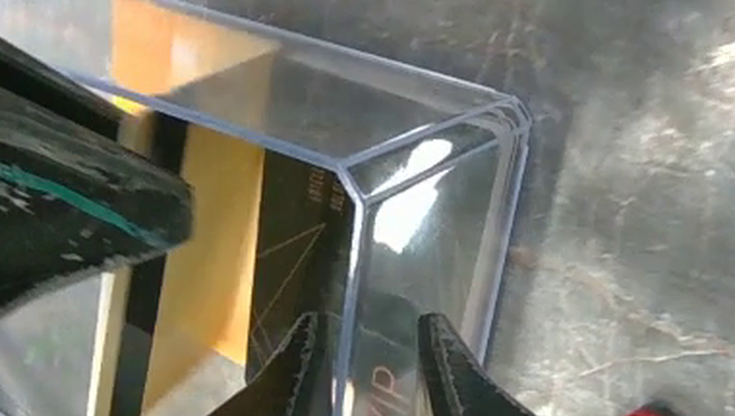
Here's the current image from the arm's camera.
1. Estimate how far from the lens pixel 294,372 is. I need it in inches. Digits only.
4.4
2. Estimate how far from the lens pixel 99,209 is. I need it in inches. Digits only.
5.3
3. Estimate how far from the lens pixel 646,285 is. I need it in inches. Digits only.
6.2
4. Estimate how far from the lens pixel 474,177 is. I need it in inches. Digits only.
6.8
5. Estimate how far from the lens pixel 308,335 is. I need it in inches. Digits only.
5.1
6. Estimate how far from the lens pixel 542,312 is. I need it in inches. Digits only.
6.9
